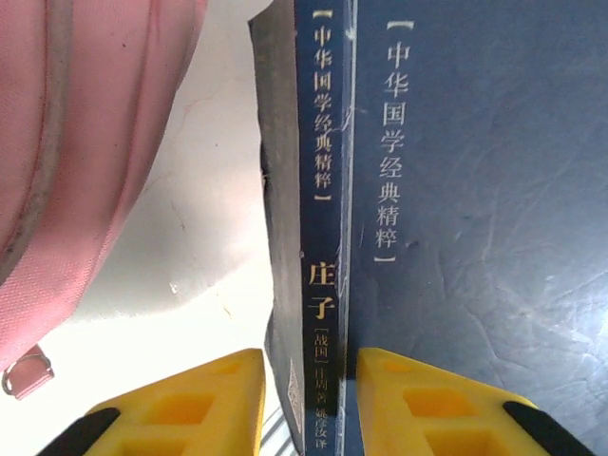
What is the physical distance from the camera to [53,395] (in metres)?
0.189

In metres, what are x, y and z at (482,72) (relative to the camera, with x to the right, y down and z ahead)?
(0.039, -0.034, 0.082)

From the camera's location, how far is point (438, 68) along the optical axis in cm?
8.2

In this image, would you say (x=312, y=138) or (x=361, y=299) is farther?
(x=361, y=299)

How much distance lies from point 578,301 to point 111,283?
21.3 cm

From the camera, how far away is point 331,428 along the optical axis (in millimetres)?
96

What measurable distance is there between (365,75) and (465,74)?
0.88 inches

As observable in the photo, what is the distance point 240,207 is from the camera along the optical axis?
0.923ft

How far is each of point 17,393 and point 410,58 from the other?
0.220m

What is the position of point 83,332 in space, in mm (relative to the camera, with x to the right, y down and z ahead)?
(-119, 57, 198)

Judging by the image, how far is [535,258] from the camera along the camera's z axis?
0.097 m

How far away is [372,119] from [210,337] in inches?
8.91

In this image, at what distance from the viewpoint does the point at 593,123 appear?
85 mm

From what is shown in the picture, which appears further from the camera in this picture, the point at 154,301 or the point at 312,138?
the point at 154,301

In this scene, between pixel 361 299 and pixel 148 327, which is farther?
pixel 148 327

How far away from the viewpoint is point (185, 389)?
0.072m

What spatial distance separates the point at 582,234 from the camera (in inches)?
3.74
